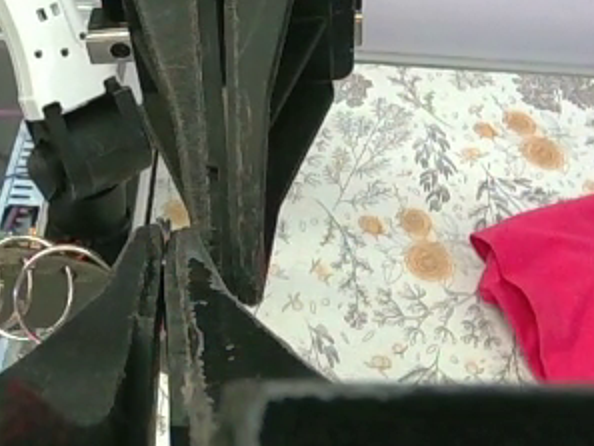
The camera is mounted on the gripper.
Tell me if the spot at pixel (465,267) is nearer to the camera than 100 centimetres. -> yes
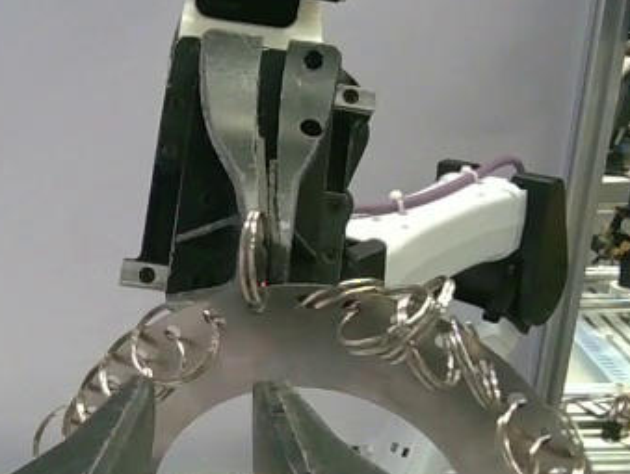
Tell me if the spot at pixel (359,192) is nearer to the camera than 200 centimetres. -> yes
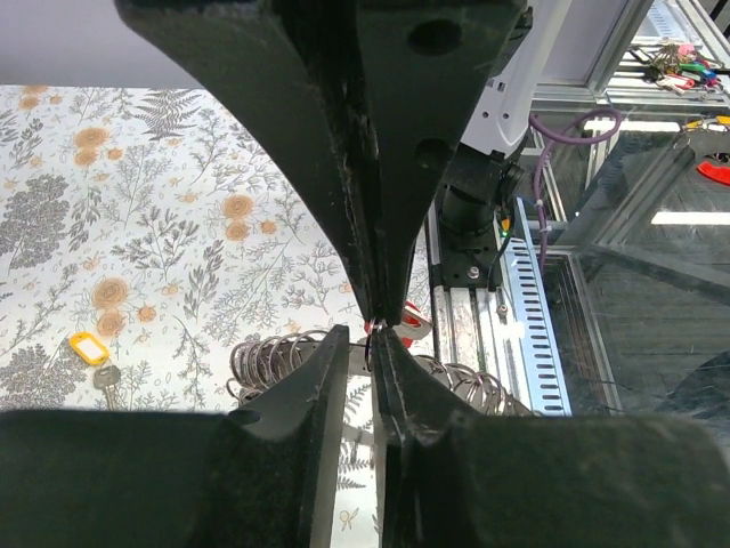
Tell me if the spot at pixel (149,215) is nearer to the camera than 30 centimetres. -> no
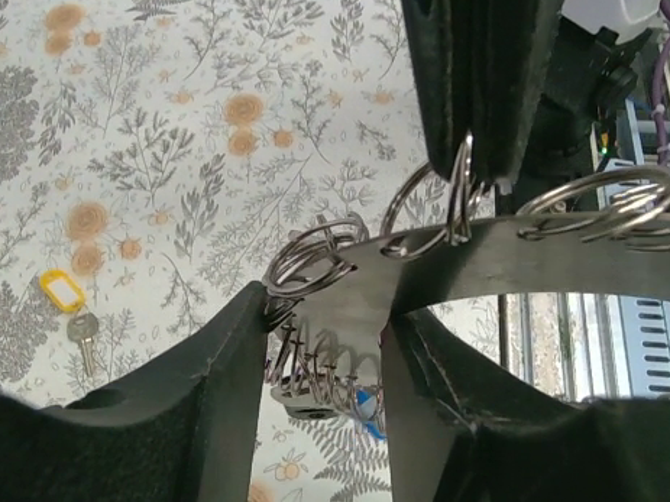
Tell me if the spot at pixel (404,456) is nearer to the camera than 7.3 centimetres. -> no
